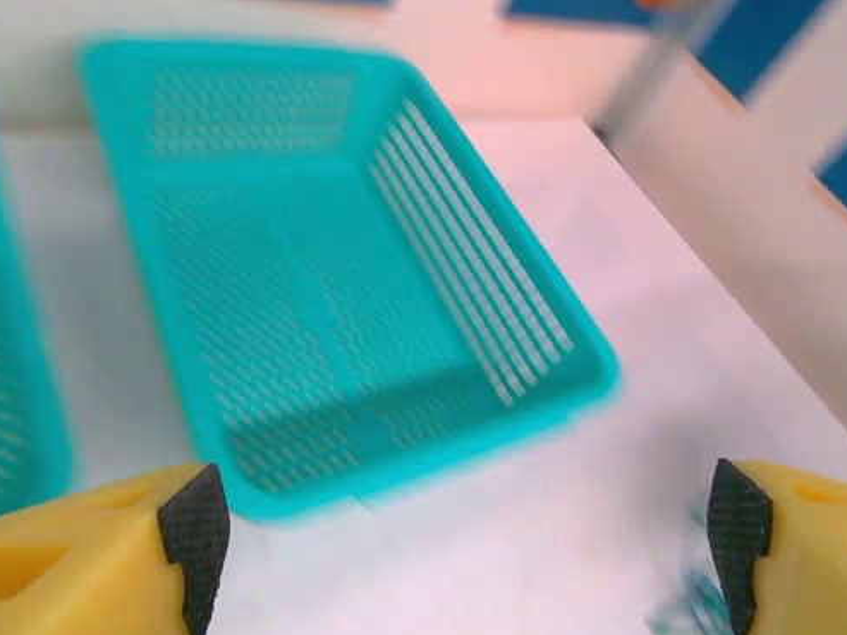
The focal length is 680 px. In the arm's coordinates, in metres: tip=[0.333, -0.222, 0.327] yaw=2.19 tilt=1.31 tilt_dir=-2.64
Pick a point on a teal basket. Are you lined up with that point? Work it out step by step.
Teal basket: at (371, 326)
Where the gripper would land if it went straight down: below the image
Error right in the image ≈ 0.052 m
Error up in the image ≈ 0.286 m
Image right, in the arm's axes = (cos(yaw), sin(yaw)) = (cos(2.19), sin(2.19)) = (-0.580, 0.814)
Image up, in the arm's axes = (-sin(yaw), cos(yaw)) = (-0.814, -0.580)
Move = error right × image right + error up × image up = 0.052 × (-0.580, 0.814) + 0.286 × (-0.814, -0.580) = (-0.263, -0.124) m
Goal = tip + move = (0.333, -0.222) + (-0.263, -0.124) = (0.070, -0.346) m
Length of the move = √((-0.263)² + (-0.124)²) = 0.291 m
Lined up (within 0.02 m)? 0.291 ≥ 0.02, so no
